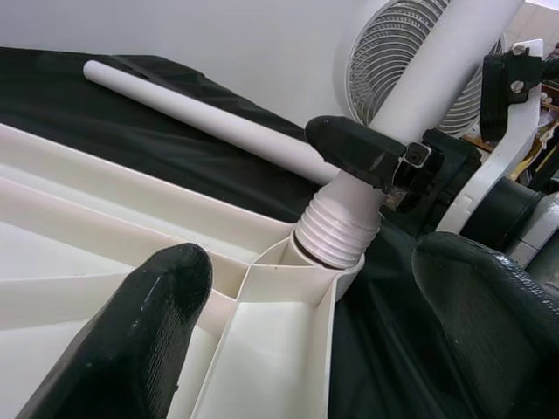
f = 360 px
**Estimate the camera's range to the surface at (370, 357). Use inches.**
Approximately 9 in

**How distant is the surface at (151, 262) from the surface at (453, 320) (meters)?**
Approximately 0.07 m

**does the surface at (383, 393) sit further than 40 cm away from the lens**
No

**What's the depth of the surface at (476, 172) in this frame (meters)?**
Approximately 0.17 m

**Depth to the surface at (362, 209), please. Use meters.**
Approximately 0.23 m

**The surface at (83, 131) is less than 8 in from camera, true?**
No

